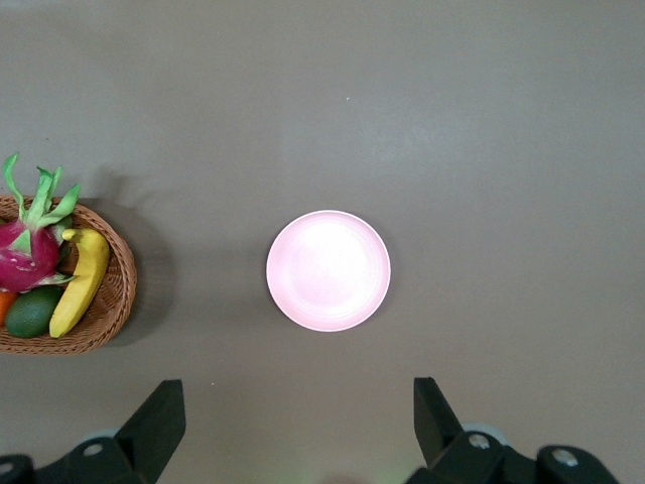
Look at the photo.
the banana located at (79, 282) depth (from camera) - 597 mm.
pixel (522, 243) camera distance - 631 mm.
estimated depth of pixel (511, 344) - 656 mm.
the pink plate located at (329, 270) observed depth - 631 mm.
